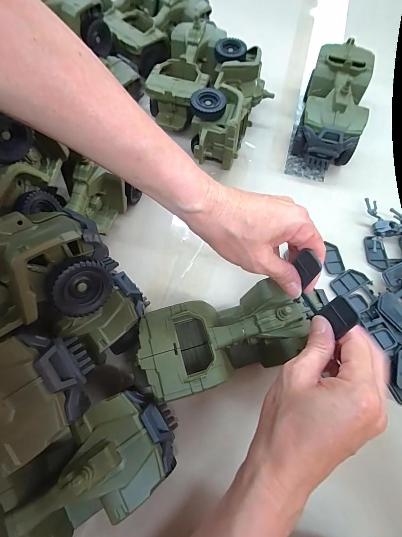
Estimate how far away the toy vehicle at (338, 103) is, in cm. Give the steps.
Edges: (353, 38), (321, 168)
Physical size ~ 19.3 cm
Size in pixels = sqrt((353 - 321)**2 + (168 - 38)**2) = 134 px
Focal length ~ 280 px
Depth = focal length * physical size / size in pixels = 280 * 19.3 / 134 = 40.3 cm
